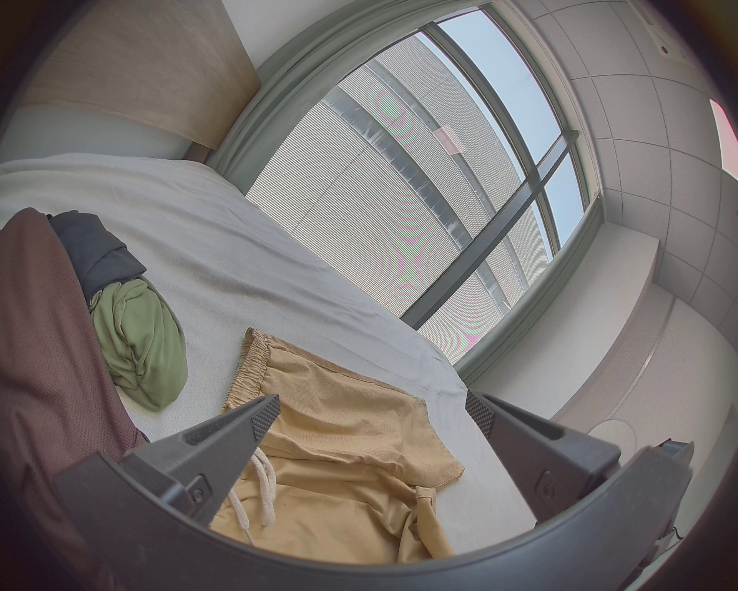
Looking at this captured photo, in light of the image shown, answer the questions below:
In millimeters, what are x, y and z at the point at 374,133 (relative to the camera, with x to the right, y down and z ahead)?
(34, -920, 937)

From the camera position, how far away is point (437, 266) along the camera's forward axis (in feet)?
4.689

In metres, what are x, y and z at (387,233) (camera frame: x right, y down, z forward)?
(0.117, -0.393, 1.221)

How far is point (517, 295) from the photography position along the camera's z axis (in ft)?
5.427

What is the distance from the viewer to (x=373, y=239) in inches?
47.75

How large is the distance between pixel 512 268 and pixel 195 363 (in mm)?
2001

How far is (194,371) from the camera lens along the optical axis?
0.167 metres

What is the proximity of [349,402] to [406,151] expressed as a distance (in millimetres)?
1291

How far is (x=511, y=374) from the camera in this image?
1612 millimetres

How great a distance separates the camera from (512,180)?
1.267 m

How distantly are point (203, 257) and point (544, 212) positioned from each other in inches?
92.36

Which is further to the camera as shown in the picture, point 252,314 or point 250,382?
point 252,314

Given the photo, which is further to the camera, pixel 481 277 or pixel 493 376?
pixel 493 376

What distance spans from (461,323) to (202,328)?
170.5cm

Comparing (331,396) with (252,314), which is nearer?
(331,396)

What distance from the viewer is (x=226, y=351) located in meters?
0.221

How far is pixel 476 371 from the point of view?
5.638ft

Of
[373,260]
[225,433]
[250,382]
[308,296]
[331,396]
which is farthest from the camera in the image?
[373,260]

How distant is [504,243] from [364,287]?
3.880 feet

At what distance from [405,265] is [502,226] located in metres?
0.807

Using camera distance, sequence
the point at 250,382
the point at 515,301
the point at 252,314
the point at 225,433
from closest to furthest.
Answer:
the point at 225,433
the point at 250,382
the point at 252,314
the point at 515,301

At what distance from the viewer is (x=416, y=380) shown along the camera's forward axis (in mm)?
636

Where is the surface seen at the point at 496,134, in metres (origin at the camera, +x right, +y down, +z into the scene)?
(0.962, -1.213, 1.075)
